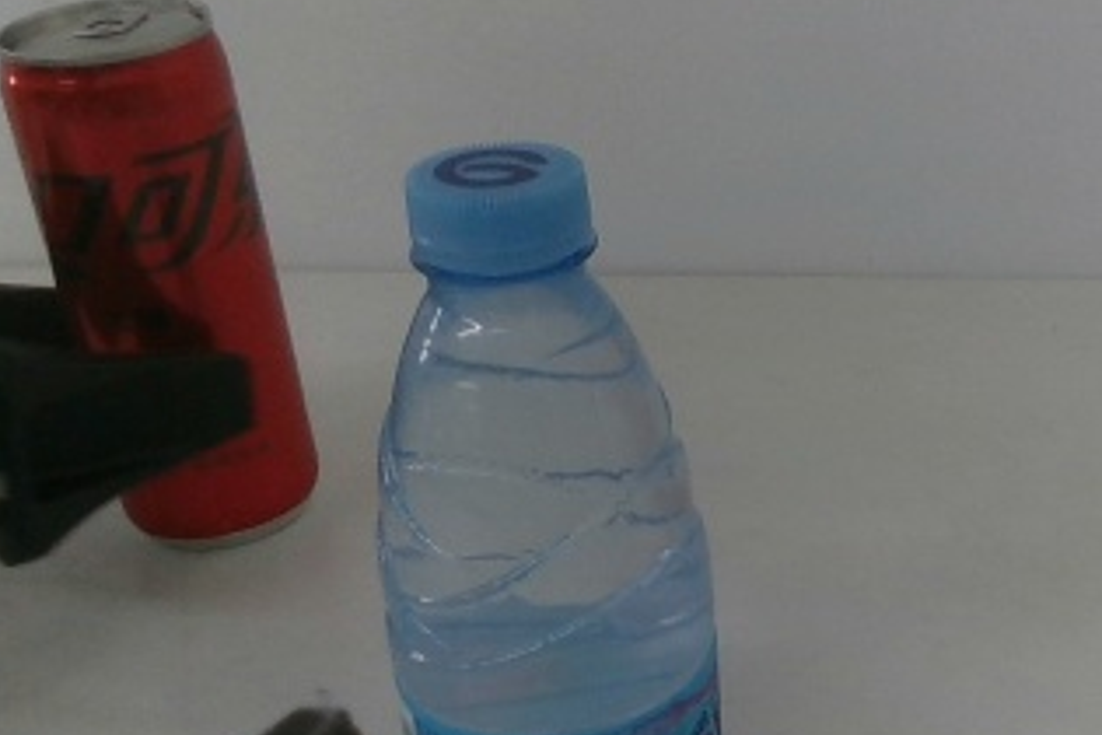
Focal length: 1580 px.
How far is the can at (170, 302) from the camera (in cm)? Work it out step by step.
Actual size ≈ 15.6 cm
Opposite edges: (95, 1), (229, 538)
Size in the image = √((229 − 95)² + (538 − 1)²) = 553 px
Depth = focal length × actual size ÷ size in the image = 1580 × 15.6 ÷ 553 = 44.6 cm
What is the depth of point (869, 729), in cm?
39.5
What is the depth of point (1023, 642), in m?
0.43
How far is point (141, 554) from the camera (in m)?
0.47
